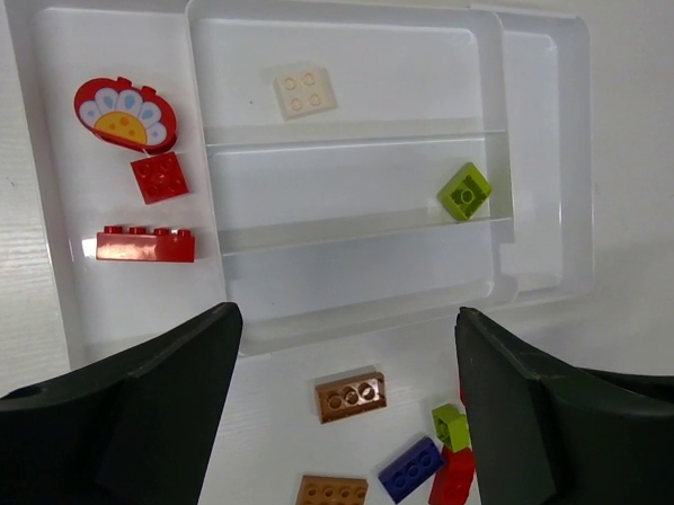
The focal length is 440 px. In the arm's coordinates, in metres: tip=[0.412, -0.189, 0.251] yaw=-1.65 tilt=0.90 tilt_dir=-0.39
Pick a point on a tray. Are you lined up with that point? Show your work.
Tray: pixel (371, 59)
Going straight down, the gripper lands at: (253, 273)
Offset right in the picture ≈ 0.099 m
Offset up in the picture ≈ 0.186 m
Picture right, in the arm's axes = (cos(yaw), sin(yaw)) = (cos(-1.65), sin(-1.65)) = (-0.079, -0.997)
Picture up, in the arm's axes = (-sin(yaw), cos(yaw)) = (0.997, -0.079)
Move = offset right * picture right + offset up * picture up = 0.099 * (-0.079, -0.997) + 0.186 * (0.997, -0.079) = (0.178, -0.113) m
Target = tip + move = (0.412, -0.189) + (0.178, -0.113) = (0.590, -0.302) m
Length of the move = sqrt(0.178^2 + (-0.113)^2) = 0.211 m
Lined up (within 0.02 m)? 0.211 >= 0.02, so no
